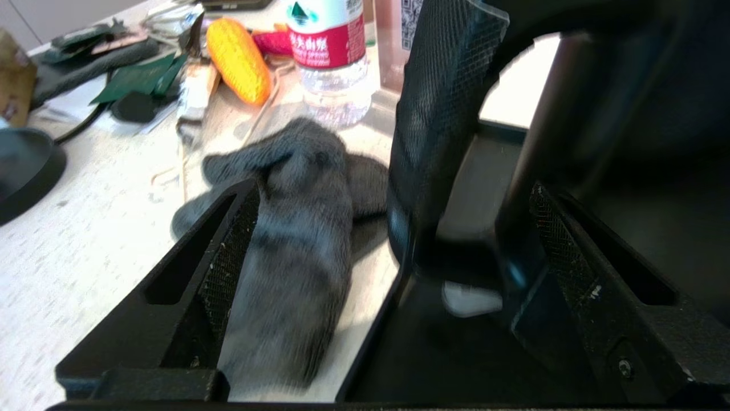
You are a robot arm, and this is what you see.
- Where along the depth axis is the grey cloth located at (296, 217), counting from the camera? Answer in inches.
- 8.8 in
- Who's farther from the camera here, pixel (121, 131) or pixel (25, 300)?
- pixel (121, 131)
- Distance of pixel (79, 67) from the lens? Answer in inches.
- 18.1 in
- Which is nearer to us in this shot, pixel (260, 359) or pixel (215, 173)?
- pixel (260, 359)
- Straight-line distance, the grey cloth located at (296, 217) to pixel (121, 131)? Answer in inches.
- 10.6 in
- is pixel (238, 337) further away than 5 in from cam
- yes
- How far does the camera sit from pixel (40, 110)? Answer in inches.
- 16.2 in
